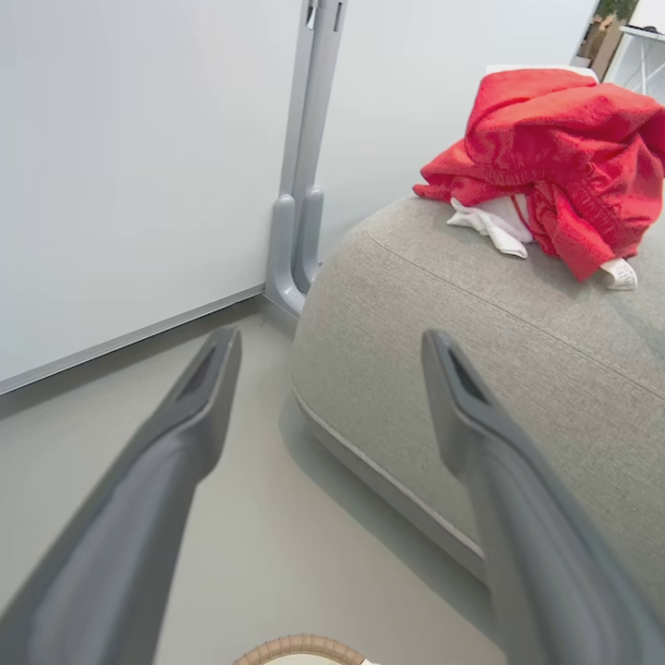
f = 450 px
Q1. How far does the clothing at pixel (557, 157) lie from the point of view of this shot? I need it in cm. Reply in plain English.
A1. The z-distance from the camera to the clothing at pixel (557, 157) is 34.7 cm.

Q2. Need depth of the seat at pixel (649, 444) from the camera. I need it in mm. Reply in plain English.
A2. Relative to the camera, the seat at pixel (649, 444) sits at a depth of 305 mm.

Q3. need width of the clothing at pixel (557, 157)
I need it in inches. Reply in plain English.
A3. The span of the clothing at pixel (557, 157) from edge to edge is 6.5 in.

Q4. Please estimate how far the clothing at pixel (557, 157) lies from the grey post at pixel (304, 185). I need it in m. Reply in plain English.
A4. distance from the clothing at pixel (557, 157) to the grey post at pixel (304, 185) is roughly 0.447 m

